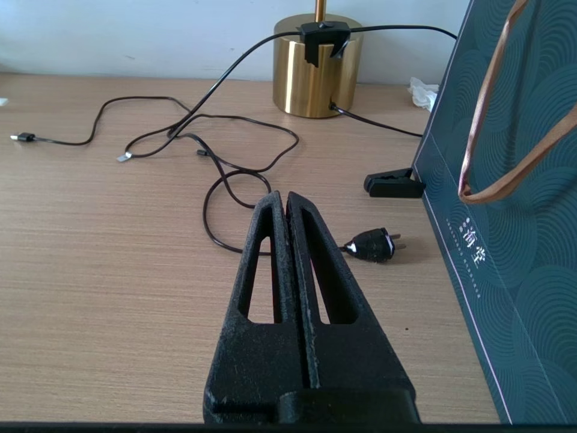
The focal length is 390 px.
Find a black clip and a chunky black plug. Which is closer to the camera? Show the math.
Black clip: at (393, 183), depth ≈ 43.0 cm
Chunky black plug: at (375, 243), depth ≈ 36.3 cm
Depths: 36.3 < 43.0
Closer: chunky black plug
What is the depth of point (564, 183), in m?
0.227
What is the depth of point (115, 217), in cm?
41.7
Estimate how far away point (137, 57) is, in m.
0.629
